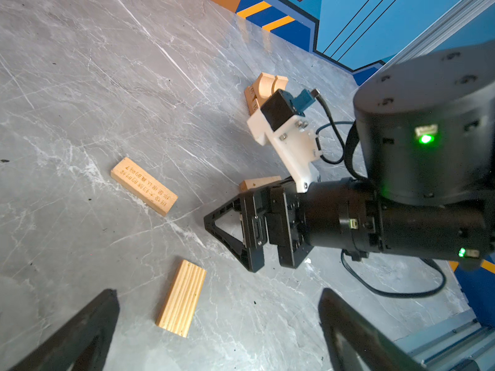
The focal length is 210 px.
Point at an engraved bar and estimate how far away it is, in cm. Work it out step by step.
Pixel: (143, 186)
Endpoints: (116, 165), (171, 207)
Span in pixels = √((171 − 116)² + (207 − 165)²) = 69 px
True span ≈ 7.5 cm
Depth = focal length × true span ÷ span in pixels = 210 × 7.5 ÷ 69 = 22.8 cm
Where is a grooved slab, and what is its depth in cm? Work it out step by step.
Pixel: (182, 298)
Endpoints: (168, 292), (197, 303)
Span in pixels = √((197 − 168)² + (303 − 292)²) = 31 px
True span ≈ 3.1 cm
Depth = focal length × true span ÷ span in pixels = 210 × 3.1 ÷ 31 = 21.0 cm
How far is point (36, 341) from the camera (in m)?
0.164
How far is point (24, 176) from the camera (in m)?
0.204
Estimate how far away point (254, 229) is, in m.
0.175
